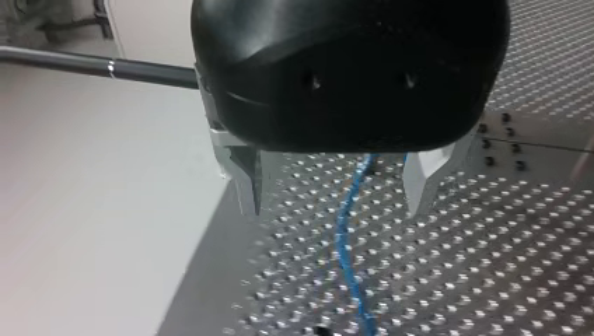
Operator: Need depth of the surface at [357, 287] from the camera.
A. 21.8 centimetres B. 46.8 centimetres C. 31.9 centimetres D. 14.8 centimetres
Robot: C
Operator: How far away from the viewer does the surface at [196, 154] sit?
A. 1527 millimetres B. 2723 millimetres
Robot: A
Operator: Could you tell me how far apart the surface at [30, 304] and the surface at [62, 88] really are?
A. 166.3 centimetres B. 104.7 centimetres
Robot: B
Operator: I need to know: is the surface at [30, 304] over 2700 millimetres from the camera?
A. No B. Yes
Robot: A
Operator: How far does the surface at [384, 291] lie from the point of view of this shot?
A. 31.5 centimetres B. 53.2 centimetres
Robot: A
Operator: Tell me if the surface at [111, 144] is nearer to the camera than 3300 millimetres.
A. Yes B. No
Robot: A
